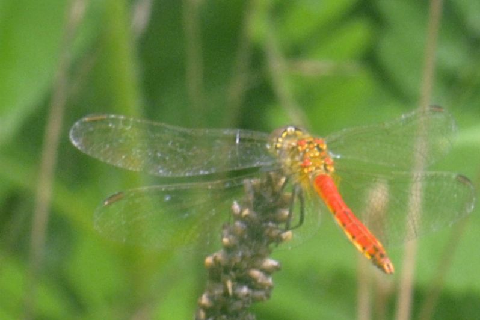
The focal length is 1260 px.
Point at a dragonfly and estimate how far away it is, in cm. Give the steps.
Pixel: (301, 158)
Endpoints: (73, 143), (470, 183)
Size in the image = sqrt((470 - 73)**2 + (183 - 143)**2) = 399 px
True size ~ 5.6 cm
Depth = focal length * true size / size in the image = 1260 * 5.6 / 399 = 17.7 cm
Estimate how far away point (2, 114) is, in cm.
20.9
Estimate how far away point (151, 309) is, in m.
0.222
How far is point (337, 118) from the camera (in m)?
0.245
